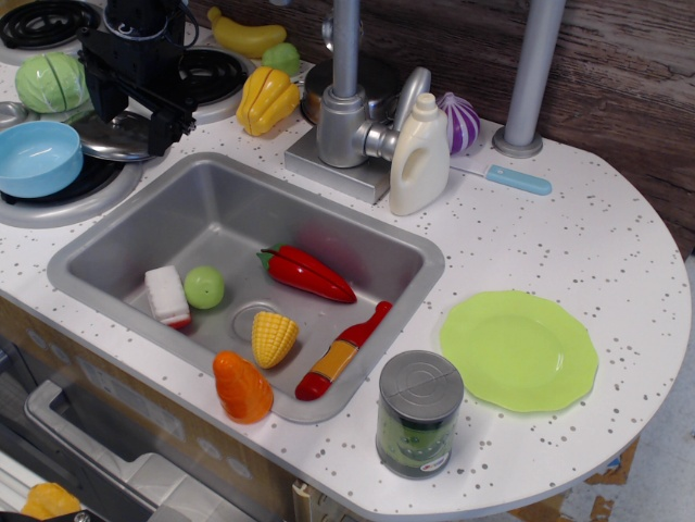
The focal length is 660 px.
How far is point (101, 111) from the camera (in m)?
0.514
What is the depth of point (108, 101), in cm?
51.4
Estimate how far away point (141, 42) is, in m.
0.426
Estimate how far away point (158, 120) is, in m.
0.478
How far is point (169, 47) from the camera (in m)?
0.463
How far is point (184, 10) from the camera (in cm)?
45.3
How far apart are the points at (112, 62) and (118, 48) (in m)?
0.023
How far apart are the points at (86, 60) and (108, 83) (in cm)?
2.4
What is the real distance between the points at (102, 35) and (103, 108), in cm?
6.0
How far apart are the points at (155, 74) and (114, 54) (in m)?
0.030
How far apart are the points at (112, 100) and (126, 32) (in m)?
0.107
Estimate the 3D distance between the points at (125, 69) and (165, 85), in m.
0.028
